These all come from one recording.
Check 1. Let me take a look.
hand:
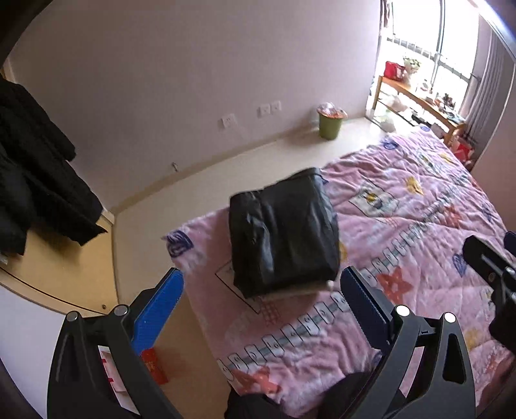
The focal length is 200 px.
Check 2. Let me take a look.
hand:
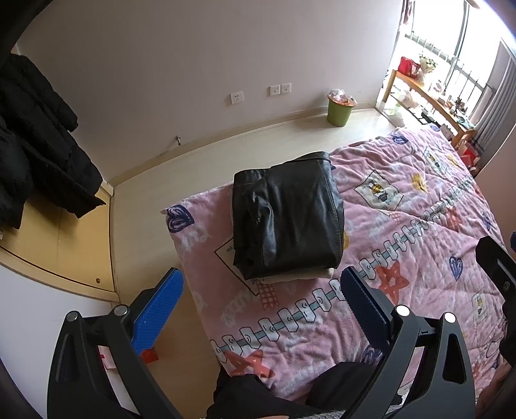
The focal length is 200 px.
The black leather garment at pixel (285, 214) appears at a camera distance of five hundred twelve millimetres.
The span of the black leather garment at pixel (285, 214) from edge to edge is three hundred ten millimetres.
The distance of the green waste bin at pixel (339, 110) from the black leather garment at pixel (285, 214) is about one thousand three hundred two millimetres.
